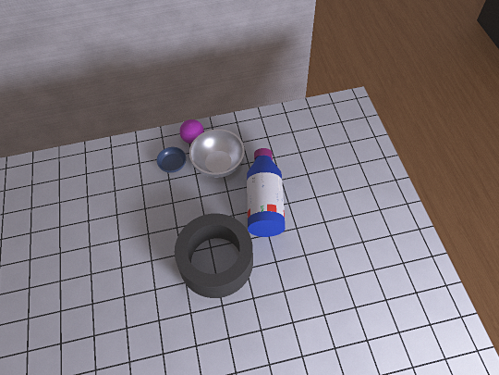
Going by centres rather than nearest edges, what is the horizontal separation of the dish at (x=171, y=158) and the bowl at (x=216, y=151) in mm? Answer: 80
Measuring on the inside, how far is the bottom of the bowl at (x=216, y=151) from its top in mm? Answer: 32
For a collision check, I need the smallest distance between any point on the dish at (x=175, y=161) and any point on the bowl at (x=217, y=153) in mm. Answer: 13
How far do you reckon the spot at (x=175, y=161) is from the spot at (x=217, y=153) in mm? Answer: 75
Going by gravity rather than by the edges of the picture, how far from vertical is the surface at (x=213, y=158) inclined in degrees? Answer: 90
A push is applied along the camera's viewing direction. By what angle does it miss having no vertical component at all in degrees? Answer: 59
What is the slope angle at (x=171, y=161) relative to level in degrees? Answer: 0
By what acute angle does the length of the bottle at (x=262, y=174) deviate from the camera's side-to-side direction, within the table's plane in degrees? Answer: 89
